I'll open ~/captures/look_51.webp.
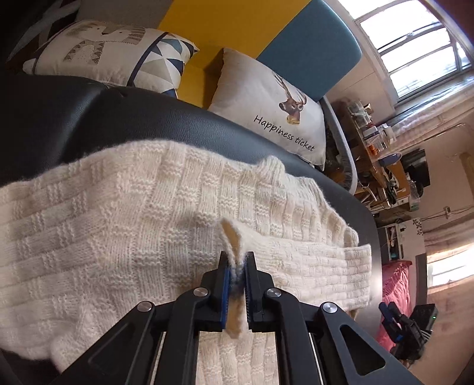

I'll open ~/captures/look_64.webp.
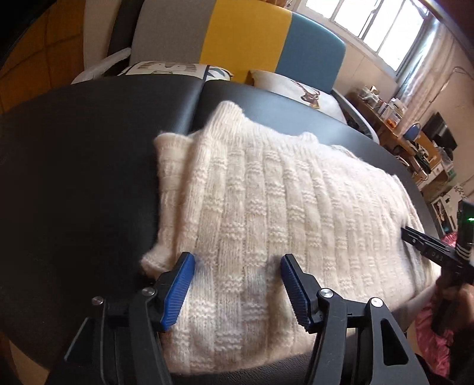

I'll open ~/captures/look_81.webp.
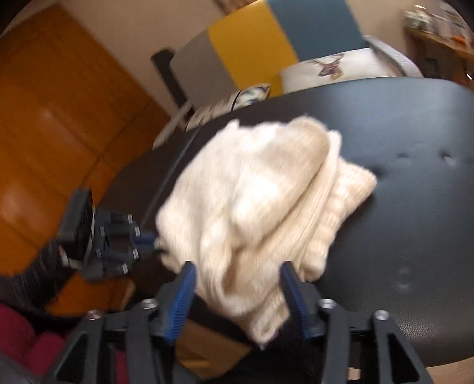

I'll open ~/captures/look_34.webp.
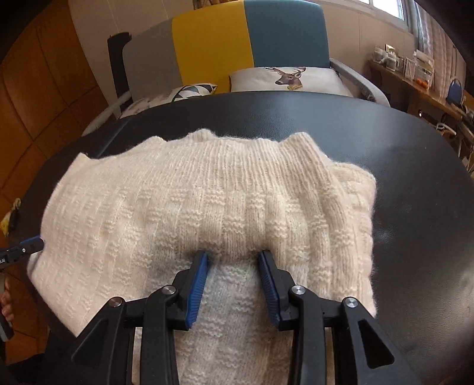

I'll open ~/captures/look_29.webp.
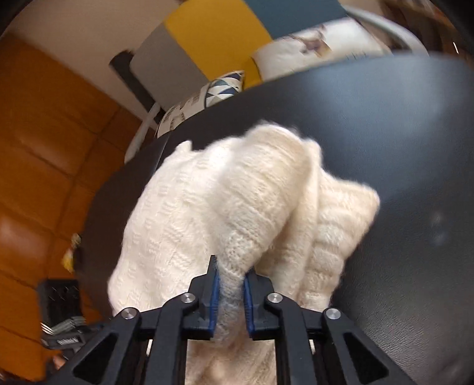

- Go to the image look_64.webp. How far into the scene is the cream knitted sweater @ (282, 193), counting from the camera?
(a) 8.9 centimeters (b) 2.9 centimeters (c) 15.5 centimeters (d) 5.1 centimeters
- c
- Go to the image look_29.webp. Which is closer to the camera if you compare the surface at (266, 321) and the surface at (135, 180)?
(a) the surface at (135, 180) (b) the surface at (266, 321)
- b
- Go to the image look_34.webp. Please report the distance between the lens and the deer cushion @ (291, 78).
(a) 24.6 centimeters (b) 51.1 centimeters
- b
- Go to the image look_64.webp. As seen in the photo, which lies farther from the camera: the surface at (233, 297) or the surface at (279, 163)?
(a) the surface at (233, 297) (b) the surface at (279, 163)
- b
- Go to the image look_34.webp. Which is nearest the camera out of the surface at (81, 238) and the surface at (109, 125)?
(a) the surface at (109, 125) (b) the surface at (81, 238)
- b
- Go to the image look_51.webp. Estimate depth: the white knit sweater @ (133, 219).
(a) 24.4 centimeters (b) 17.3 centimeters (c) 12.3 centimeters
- c
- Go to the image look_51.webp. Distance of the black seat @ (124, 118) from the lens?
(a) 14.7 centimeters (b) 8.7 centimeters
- a
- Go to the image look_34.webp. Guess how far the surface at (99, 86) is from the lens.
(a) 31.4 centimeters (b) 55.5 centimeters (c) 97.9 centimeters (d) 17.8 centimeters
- c
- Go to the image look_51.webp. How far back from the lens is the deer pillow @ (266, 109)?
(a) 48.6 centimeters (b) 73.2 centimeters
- a
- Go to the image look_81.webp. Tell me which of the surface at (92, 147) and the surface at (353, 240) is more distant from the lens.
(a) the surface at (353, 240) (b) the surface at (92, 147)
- b
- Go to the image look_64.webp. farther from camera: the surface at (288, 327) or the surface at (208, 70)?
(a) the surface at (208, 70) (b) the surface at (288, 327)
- a
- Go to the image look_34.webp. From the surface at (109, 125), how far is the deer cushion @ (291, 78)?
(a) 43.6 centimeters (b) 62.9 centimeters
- b
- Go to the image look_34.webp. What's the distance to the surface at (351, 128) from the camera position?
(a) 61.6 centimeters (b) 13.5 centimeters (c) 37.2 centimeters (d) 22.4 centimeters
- d
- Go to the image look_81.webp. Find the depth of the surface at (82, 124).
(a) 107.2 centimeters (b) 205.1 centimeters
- a
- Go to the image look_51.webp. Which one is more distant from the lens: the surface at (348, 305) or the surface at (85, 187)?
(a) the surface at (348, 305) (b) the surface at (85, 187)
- a
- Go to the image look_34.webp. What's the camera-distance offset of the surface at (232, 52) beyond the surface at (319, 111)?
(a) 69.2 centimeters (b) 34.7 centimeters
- b
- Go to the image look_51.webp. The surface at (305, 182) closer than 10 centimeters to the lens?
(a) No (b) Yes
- a
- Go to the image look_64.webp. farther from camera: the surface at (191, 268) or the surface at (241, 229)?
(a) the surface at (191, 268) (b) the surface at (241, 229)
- b
